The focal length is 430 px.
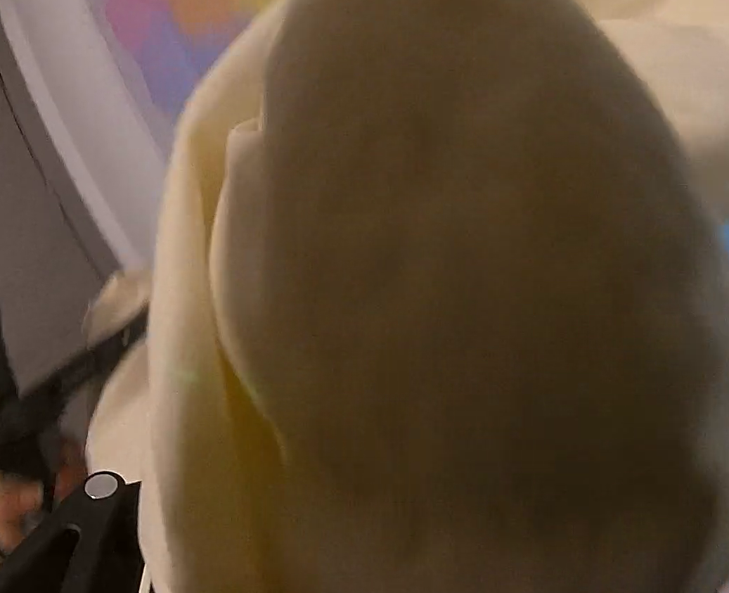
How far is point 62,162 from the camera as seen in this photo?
0.907m

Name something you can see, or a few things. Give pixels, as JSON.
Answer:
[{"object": "cream garment", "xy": [469, 316]}]

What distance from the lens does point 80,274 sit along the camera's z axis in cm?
99.1

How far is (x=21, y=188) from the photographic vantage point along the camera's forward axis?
865 mm

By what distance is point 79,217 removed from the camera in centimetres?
97.2

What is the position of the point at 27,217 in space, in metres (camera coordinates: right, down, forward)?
(-0.903, -0.197, 0.882)

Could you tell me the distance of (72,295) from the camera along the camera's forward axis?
97.8 centimetres

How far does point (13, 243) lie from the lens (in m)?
0.864

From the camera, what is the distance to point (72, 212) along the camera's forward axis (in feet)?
3.153

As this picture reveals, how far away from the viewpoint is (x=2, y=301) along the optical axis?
84.8 centimetres

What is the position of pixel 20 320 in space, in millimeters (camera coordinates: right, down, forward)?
(-913, 84, 884)
